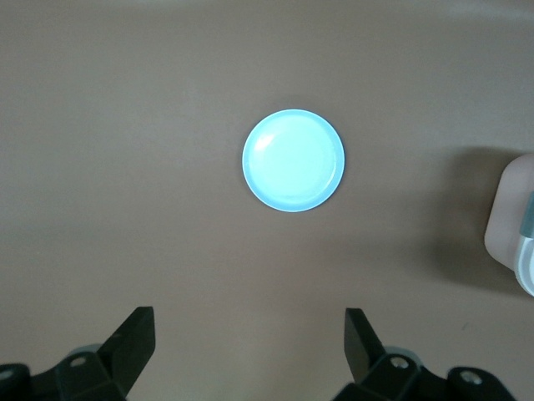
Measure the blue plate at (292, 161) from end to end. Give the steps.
Physical span ≈ 18.7 cm
Edges: (242, 160), (345, 160)
Span in pixels = 345 − 242 = 103 px
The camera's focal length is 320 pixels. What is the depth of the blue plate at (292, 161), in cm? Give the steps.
Distance from the camera = focal length × physical span ÷ span in pixels = 320 × 18.7 ÷ 103 = 58.1 cm
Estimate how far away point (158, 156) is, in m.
0.629
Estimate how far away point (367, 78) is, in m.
0.575
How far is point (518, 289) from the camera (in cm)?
60.0
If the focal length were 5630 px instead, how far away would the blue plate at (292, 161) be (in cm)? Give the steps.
Distance from the camera = focal length × physical span ÷ span in pixels = 5630 × 18.7 ÷ 103 = 1022.1 cm
